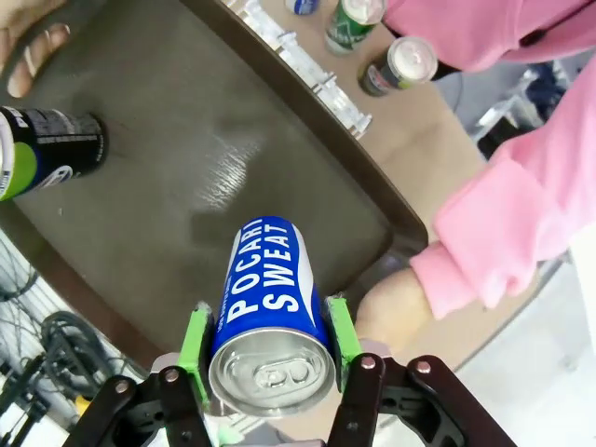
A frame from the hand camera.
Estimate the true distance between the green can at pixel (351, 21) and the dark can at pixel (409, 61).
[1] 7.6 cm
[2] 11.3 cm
1
